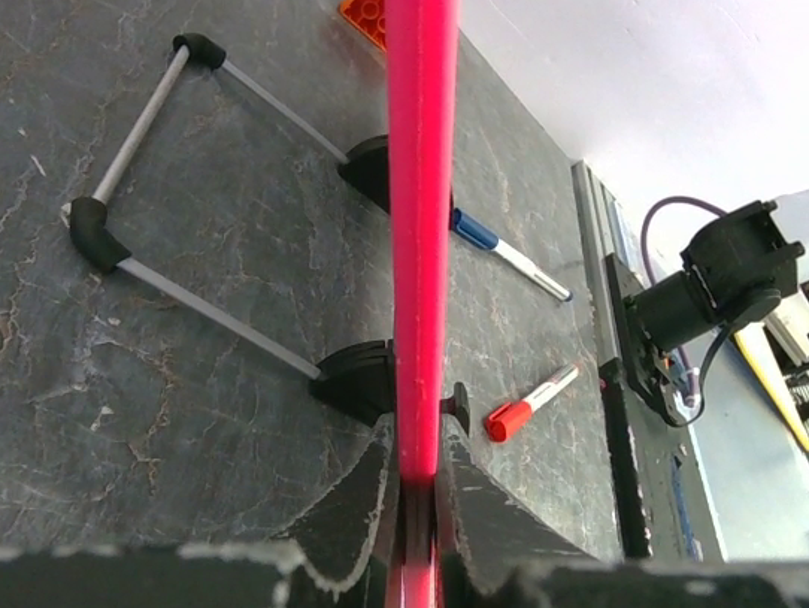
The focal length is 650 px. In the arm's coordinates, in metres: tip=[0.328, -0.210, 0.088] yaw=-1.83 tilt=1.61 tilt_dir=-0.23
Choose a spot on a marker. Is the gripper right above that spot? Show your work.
Marker: pixel (467, 229)
Where the gripper would land: (231, 545)
Error right in the picture ≈ 0.120 m
Error up in the picture ≈ 0.259 m
Picture right, in the arm's axes = (cos(yaw), sin(yaw)) = (cos(-1.83), sin(-1.83)) = (-0.256, -0.967)
Picture up, in the arm's axes = (-sin(yaw), cos(yaw)) = (0.967, -0.256)
Move = error right * picture right + error up * picture up = 0.120 * (-0.256, -0.967) + 0.259 * (0.967, -0.256) = (0.220, -0.182) m
New position = tip + move = (0.328, -0.210) + (0.220, -0.182) = (0.548, -0.392) m
Distance to move = sqrt(0.220^2 + (-0.182)^2) = 0.286 m
Lined up (within 0.02 m)? 0.286 >= 0.02, so no
